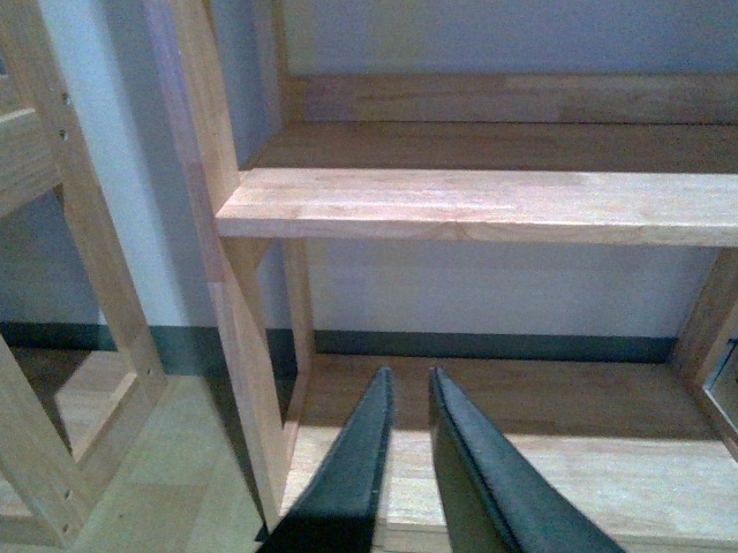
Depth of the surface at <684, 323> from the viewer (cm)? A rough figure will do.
73 cm

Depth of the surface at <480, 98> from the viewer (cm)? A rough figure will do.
55 cm

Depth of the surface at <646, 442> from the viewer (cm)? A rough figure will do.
64 cm

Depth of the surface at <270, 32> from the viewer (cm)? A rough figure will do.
51 cm

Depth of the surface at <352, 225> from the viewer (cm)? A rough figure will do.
34 cm

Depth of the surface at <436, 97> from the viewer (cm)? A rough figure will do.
56 cm

